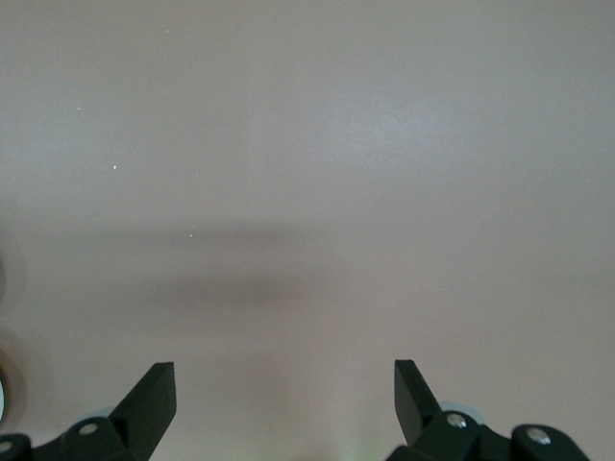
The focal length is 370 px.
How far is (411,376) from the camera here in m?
0.13

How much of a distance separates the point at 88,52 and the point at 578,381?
94.3 centimetres

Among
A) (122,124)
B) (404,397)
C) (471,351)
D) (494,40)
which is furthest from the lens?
(471,351)

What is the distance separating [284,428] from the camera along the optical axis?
25.47 inches

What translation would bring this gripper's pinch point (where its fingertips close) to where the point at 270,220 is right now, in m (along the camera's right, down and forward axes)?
(-0.051, -0.078, 0.425)

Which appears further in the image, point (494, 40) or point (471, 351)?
point (471, 351)

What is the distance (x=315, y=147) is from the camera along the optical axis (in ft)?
1.86

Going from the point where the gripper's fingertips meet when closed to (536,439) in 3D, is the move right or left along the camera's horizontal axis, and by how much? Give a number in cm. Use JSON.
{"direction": "right", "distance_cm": 6.8}

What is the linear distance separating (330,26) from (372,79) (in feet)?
0.32

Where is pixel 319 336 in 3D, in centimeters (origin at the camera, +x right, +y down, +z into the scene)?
(1.6, 17.4, 61.8)

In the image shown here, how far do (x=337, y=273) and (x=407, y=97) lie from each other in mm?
289

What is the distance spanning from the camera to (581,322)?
1.966 feet

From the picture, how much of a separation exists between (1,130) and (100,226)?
0.685ft

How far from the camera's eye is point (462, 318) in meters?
0.60

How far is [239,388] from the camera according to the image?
0.64 metres

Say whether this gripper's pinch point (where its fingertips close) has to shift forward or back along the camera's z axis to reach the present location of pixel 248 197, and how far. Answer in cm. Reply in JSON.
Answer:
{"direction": "forward", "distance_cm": 42.0}

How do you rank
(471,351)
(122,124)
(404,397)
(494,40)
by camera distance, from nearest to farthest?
(404,397) → (494,40) → (122,124) → (471,351)

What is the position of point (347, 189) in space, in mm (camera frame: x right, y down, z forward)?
(58, -66, 577)

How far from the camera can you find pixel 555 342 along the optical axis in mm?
607

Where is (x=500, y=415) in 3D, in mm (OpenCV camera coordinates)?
(326, 314, 630)

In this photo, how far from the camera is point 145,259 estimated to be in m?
0.60

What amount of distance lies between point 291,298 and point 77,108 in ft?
1.47

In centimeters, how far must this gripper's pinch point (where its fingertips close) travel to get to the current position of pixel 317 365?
49.2

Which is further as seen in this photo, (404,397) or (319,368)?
(319,368)

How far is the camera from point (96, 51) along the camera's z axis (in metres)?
0.56

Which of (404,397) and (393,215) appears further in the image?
(393,215)

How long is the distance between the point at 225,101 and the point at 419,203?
335 mm
